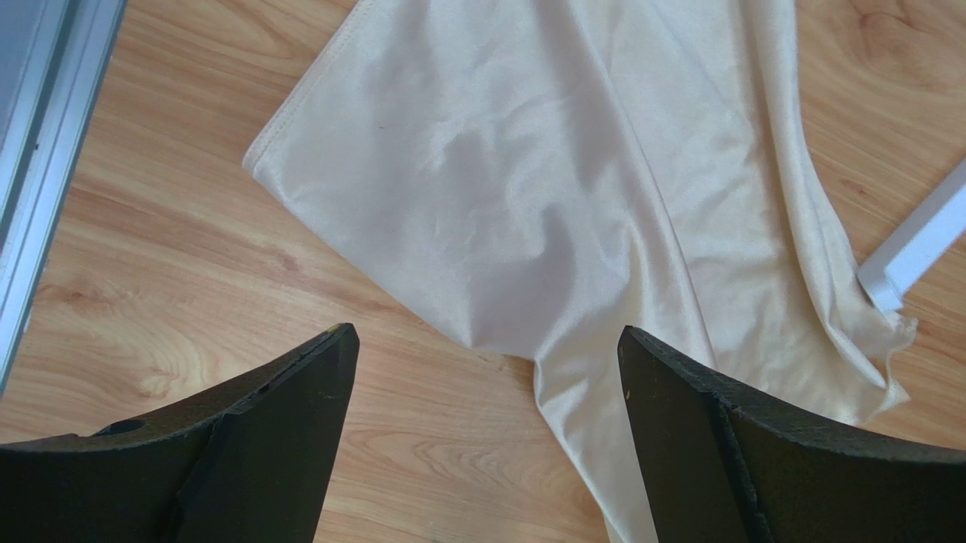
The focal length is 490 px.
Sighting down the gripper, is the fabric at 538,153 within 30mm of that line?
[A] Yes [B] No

B

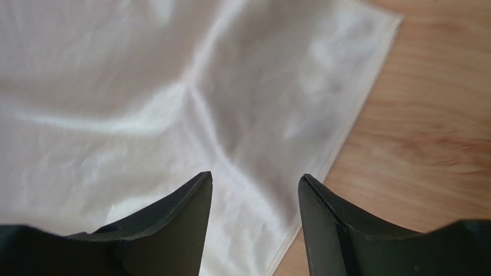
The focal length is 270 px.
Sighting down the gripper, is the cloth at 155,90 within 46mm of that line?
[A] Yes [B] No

B

